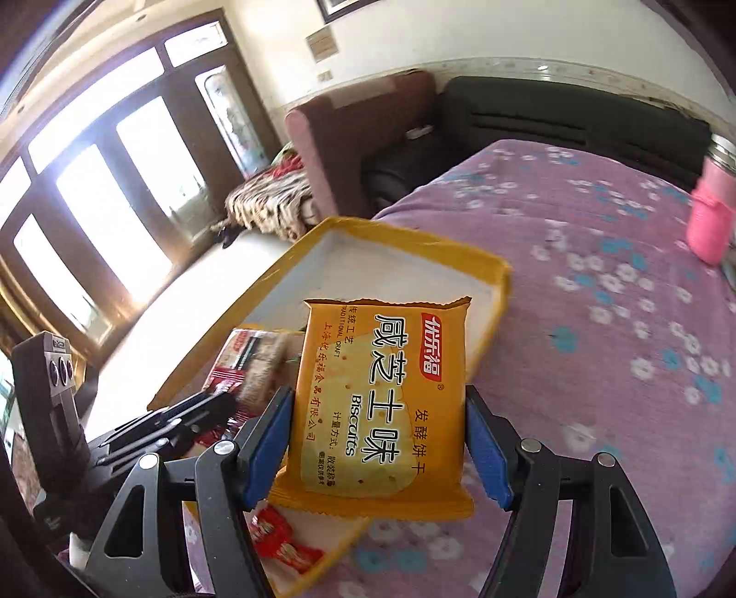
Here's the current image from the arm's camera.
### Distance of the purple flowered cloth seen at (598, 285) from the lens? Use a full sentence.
Relative to the camera, the purple flowered cloth seen at (598, 285) sits at a depth of 22.3 centimetres.

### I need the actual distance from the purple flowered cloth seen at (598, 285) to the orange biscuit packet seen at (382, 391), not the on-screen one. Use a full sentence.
The vector from the purple flowered cloth seen at (598, 285) to the orange biscuit packet seen at (382, 391) has a length of 26.2 centimetres.

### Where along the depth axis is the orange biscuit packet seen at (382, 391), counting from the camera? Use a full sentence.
The orange biscuit packet seen at (382, 391) lies at roughly 10.4 centimetres from the camera.

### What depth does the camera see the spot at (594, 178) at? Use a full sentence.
The spot at (594, 178) lies at roughly 34.5 centimetres from the camera.

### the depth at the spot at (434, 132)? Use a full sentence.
In camera coordinates, the spot at (434, 132) has a depth of 129.7 centimetres.

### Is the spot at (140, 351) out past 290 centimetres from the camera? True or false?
false

